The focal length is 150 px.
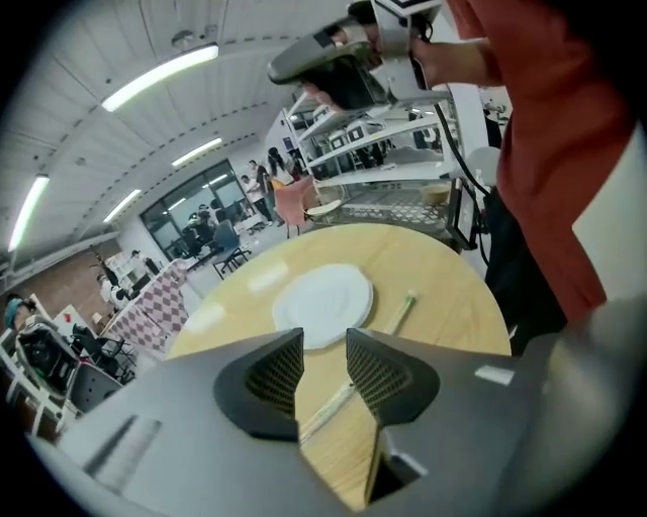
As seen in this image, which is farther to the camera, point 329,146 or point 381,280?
point 329,146

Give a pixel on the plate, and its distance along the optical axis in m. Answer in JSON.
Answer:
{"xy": [325, 302], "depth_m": 0.212}

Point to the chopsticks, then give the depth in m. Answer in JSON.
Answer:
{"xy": [401, 311], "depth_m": 0.161}

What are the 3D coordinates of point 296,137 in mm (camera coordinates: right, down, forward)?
(-385, -1792, 1973)

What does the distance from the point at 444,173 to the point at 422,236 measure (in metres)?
1.06

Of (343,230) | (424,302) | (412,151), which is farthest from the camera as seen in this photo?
(412,151)

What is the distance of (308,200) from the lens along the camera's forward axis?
2.10 metres

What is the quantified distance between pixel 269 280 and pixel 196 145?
4.60m

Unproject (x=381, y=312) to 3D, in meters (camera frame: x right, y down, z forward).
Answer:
(0.073, 0.072, 0.172)

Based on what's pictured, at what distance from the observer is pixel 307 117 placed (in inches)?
190.87

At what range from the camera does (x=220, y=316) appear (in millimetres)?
268

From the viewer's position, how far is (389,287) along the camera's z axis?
0.20m

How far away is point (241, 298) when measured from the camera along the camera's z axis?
30.2cm

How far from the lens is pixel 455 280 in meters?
0.16

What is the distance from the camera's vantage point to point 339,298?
207 millimetres

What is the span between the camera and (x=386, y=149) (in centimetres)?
170.1

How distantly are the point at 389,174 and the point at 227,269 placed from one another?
2.99m

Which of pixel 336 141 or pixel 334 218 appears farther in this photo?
pixel 336 141
